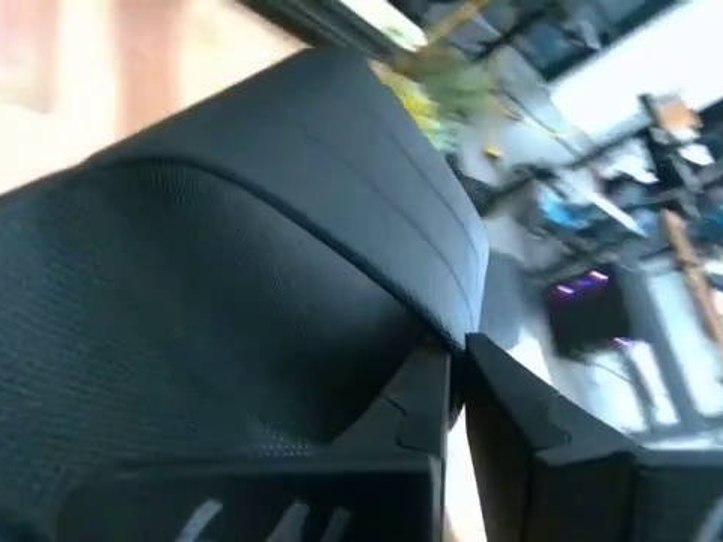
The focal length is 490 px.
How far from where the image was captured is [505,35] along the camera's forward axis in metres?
3.15

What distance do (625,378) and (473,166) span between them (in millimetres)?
1689

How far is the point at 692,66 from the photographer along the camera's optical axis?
337.0 cm

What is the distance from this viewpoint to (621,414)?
9.817ft

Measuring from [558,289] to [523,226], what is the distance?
57.3 centimetres

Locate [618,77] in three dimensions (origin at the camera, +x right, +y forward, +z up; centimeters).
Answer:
(213.1, 383.6, 161.1)

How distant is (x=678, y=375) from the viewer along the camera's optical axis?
259.5cm

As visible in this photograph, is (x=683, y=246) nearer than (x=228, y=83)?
No

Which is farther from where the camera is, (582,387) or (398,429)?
(582,387)

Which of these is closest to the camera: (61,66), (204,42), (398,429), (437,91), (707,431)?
(398,429)

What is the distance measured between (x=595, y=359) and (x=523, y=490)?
3.34 m

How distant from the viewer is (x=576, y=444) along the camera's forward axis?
58 mm

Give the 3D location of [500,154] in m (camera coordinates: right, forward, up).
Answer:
(1.040, 3.542, 0.869)

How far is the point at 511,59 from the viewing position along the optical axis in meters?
4.51

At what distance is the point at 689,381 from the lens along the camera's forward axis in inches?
103.47

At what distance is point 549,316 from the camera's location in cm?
294.2

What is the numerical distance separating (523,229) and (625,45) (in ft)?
5.97
